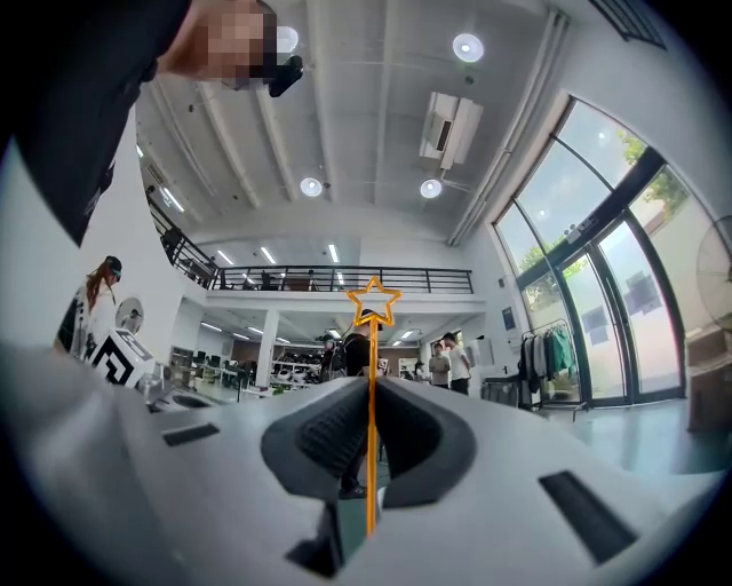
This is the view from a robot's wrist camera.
> Checking: how far is the surface at (467, 188) from my camera right now (feet)?
about 13.0 feet
> How far off is the surface at (427, 306) from the surface at (244, 345) (feet)?
about 28.5 feet
> I need to know which is nearer the camera, the surface at (455, 189) or the surface at (244, 345).
the surface at (455, 189)
> In the actual world, the surface at (479, 271) is how far from the surface at (300, 226) (feet)?
about 19.0 feet
